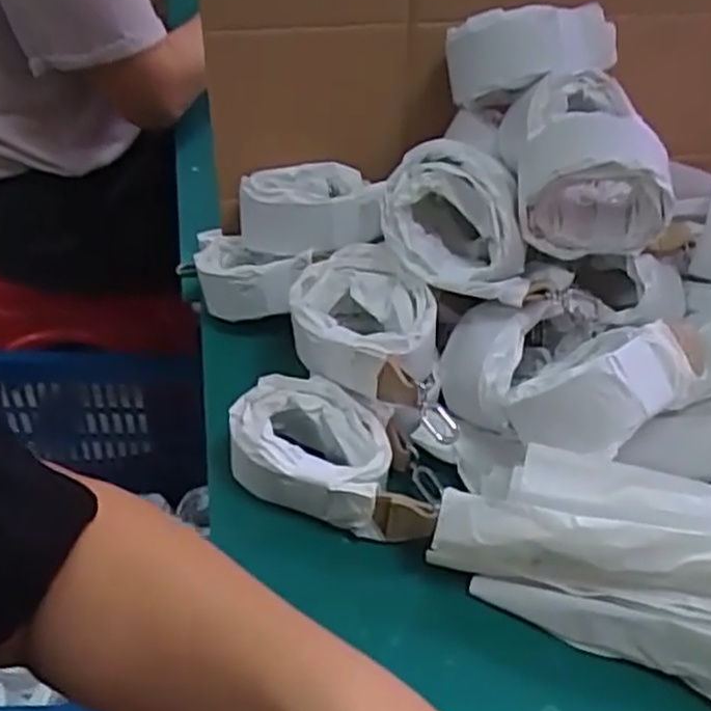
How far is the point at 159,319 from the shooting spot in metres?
1.086

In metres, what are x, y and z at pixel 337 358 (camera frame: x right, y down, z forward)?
(-0.011, 0.002, 0.505)

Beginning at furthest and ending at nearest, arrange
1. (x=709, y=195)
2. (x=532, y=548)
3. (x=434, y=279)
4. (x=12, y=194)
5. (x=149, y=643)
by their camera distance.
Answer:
(x=12, y=194)
(x=709, y=195)
(x=434, y=279)
(x=532, y=548)
(x=149, y=643)

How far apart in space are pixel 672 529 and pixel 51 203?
932 mm

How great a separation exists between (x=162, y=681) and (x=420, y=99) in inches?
19.91

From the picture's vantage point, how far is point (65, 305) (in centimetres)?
108.0

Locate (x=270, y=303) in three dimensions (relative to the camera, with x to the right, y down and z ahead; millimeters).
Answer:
(-66, -40, 599)

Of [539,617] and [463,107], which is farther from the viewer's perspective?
[463,107]

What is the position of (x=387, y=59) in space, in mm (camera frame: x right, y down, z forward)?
(26, -237, 617)

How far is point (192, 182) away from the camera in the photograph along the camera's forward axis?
0.887 meters

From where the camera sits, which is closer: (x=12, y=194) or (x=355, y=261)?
(x=355, y=261)

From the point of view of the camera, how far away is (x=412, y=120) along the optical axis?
68.9 centimetres

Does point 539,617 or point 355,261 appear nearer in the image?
point 539,617

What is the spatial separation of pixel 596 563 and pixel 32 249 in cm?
94.6

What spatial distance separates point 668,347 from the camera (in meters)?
0.447

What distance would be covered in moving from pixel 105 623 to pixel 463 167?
35.0 centimetres

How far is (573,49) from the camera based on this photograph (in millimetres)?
535

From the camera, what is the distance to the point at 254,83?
0.720 meters

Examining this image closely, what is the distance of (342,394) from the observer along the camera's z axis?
518mm

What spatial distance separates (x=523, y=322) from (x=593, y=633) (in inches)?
7.61

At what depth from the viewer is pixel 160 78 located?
0.804m

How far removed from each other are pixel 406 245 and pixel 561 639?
26.3cm

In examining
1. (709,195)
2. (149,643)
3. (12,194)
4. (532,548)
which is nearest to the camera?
(149,643)
